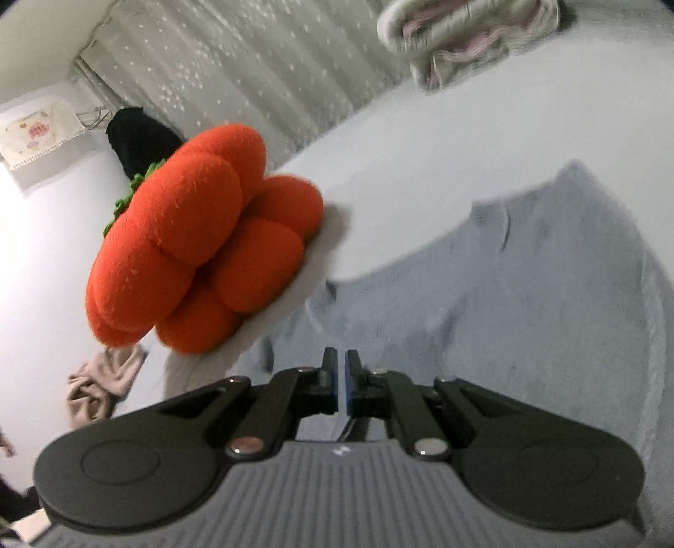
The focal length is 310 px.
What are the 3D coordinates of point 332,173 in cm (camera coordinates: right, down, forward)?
(-1.6, -21.3, 61.3)

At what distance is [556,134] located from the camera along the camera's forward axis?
23.2 centimetres

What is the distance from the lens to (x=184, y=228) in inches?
10.94

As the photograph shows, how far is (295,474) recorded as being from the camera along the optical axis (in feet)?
0.161

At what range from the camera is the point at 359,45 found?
1.559 meters

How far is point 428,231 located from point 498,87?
363mm

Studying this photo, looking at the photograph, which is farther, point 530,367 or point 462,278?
point 462,278

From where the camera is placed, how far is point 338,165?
63.7 cm

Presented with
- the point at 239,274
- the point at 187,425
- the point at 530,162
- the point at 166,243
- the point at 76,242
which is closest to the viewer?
the point at 187,425

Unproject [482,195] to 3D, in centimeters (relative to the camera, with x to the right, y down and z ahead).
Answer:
(12.5, -7.4, 25.2)

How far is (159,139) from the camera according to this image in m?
1.832

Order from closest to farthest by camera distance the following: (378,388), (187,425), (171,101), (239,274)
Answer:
1. (187,425)
2. (378,388)
3. (239,274)
4. (171,101)

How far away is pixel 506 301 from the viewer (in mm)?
163

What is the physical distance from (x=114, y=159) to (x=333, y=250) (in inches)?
97.22

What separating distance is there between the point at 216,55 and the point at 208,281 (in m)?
2.073

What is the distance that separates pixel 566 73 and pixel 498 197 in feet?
1.015

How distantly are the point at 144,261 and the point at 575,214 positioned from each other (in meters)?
0.357

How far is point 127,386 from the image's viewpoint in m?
0.557

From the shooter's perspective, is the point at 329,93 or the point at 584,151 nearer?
the point at 584,151

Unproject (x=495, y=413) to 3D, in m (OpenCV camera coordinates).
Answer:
(0.040, 0.035, 0.069)

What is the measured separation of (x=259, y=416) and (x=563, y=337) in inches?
5.50

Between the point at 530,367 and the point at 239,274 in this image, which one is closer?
the point at 530,367

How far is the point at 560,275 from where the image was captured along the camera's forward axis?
144 mm
